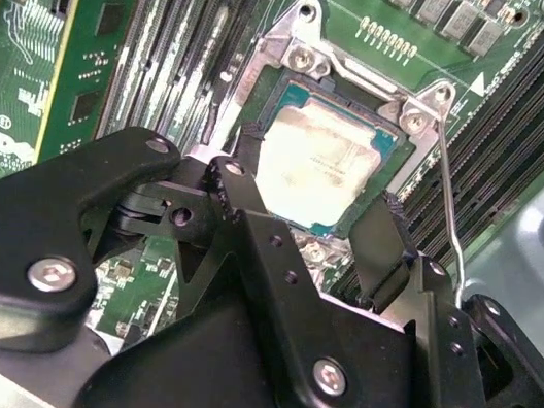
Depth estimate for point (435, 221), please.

Point (435, 221) sits about 17.3 cm away.

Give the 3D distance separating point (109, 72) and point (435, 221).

13.9 cm

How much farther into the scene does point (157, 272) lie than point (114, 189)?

The gap is 11.4 cm.

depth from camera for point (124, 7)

12.3 cm, roughly.

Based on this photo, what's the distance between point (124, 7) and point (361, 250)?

It comes to 10.8 cm.

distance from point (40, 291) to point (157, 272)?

Just about 14.4 cm.

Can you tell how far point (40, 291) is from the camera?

The depth is 5.7 cm.

